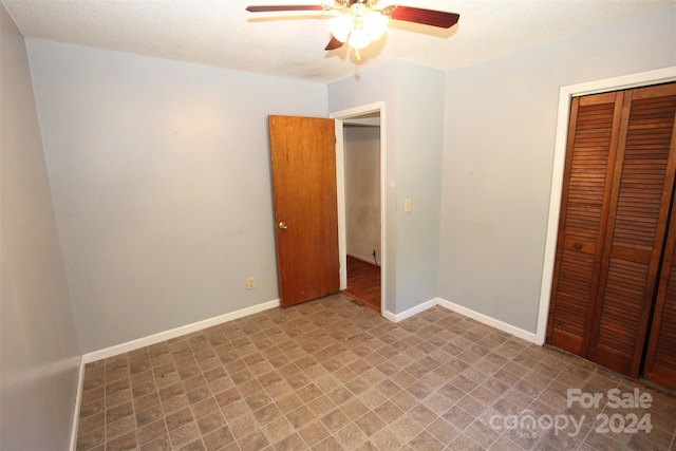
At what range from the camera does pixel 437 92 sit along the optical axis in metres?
2.82

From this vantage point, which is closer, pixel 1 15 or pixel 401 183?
pixel 1 15

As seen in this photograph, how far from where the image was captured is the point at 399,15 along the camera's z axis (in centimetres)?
128

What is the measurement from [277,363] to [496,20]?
108 inches

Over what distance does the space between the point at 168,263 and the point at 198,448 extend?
4.84ft

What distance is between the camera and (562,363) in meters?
2.25

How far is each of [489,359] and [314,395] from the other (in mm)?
1355

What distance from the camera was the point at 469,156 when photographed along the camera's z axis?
2.78 m

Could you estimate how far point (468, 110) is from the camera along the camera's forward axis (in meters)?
2.73

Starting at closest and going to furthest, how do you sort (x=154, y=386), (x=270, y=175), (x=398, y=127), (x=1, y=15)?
(x=1, y=15)
(x=154, y=386)
(x=398, y=127)
(x=270, y=175)

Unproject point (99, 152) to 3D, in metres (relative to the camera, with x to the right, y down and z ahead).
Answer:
(-1.76, -0.54, 2.25)

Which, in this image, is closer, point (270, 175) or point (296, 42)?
point (296, 42)

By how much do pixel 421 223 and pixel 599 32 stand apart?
5.90 ft

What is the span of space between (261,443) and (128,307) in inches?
63.4

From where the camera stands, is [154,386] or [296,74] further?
[296,74]

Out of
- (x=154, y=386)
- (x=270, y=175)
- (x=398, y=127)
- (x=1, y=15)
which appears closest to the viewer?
(x=1, y=15)

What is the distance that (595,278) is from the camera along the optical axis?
216 centimetres

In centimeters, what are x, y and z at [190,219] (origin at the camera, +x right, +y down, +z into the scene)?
(-129, -6, 266)

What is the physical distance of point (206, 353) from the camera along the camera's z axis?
2490mm

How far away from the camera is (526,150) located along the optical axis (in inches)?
94.0

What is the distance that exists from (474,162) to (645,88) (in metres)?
1.13

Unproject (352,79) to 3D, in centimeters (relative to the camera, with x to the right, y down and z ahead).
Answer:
(14, -141, 295)

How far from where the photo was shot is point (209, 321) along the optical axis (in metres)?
2.89
